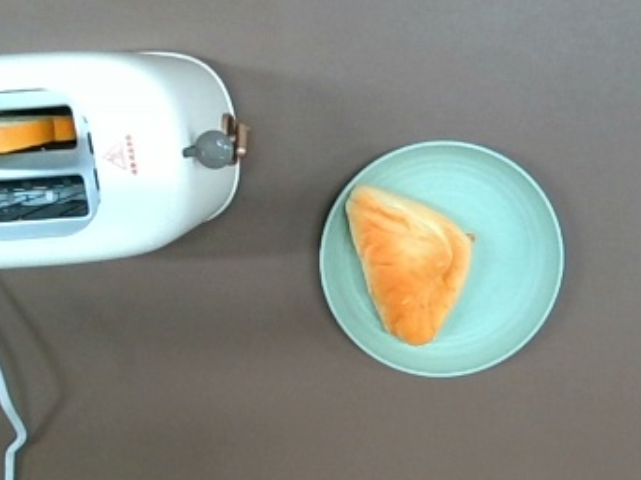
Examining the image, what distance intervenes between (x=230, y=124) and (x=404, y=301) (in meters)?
0.194

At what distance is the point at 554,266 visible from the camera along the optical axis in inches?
22.88

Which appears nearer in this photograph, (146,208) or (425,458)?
(146,208)

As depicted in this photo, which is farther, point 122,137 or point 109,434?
point 109,434

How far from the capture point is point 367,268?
576 mm

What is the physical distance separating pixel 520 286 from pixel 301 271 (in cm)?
18.7

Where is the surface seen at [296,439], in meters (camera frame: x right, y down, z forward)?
(-0.021, 0.183, 0.657)

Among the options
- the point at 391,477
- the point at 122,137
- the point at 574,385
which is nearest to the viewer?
the point at 122,137

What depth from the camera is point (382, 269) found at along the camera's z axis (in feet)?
1.870

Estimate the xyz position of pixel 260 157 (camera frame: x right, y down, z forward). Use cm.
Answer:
(-4.8, -6.8, 60.8)

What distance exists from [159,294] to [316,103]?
0.703 ft

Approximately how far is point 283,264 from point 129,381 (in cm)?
17.9

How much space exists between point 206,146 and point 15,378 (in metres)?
0.343

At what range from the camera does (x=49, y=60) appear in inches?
17.80

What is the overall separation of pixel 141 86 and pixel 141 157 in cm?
4.3

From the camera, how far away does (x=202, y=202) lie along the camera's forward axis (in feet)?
1.664

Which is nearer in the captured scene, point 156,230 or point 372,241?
point 156,230

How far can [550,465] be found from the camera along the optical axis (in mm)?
633

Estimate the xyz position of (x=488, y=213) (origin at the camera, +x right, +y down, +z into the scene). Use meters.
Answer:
(0.140, -0.022, 0.588)

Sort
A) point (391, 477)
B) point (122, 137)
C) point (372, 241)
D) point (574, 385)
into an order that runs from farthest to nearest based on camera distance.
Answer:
point (391, 477)
point (574, 385)
point (372, 241)
point (122, 137)

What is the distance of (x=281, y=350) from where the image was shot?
0.641 meters

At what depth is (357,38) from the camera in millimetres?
578

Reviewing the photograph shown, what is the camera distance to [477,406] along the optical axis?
24.78 inches
